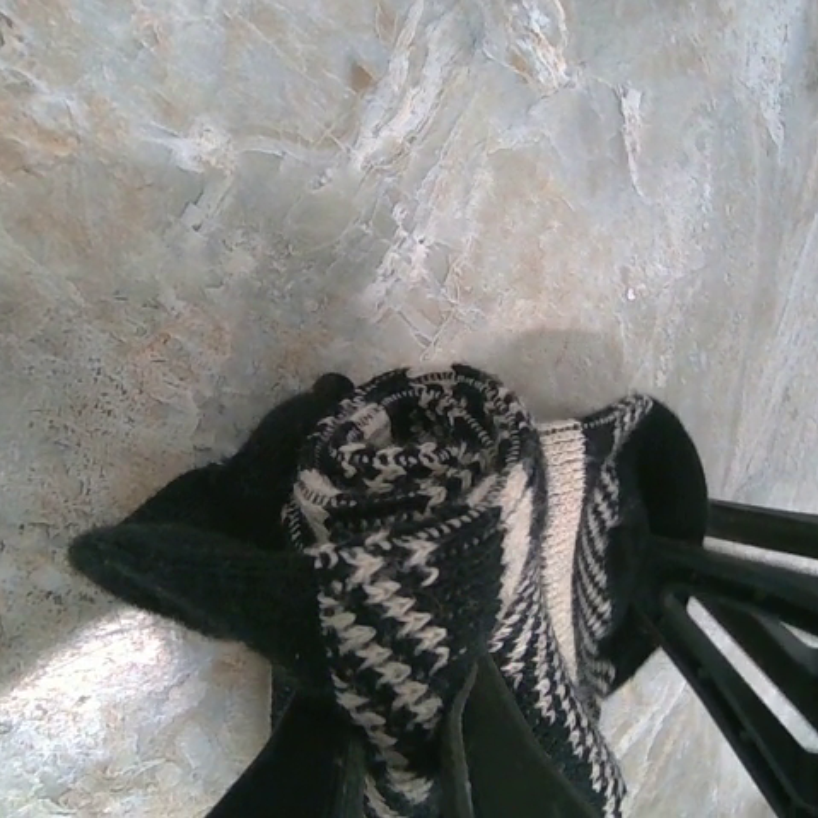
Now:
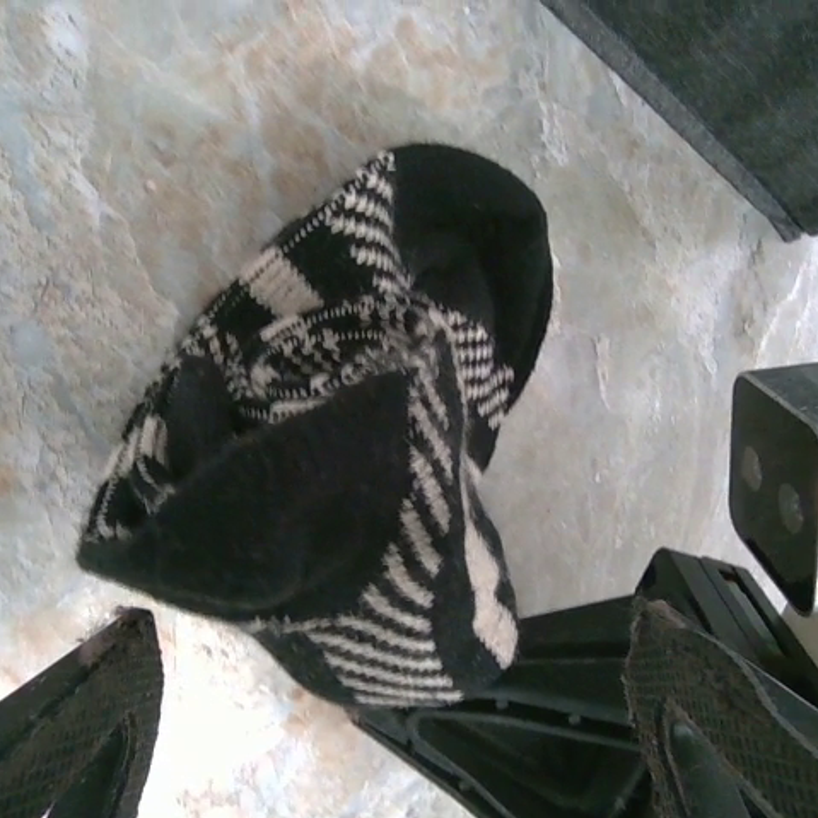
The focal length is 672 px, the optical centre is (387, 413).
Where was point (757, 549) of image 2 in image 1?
moved
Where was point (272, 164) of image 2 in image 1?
out of view
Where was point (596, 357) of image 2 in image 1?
[623, 120]
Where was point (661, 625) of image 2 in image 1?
on the gripper
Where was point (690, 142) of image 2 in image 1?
out of view
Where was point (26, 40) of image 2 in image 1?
out of view
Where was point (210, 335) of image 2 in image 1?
moved
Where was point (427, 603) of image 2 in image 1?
moved
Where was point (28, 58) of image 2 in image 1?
out of view
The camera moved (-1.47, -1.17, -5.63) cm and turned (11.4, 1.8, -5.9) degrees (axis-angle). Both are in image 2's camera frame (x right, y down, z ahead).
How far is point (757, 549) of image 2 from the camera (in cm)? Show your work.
Match in image 1: it moved, so can't triangulate
Depth: about 15.5 cm
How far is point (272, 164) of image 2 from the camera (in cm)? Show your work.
Match in image 1: out of view, so can't triangulate
Depth: about 14.1 cm
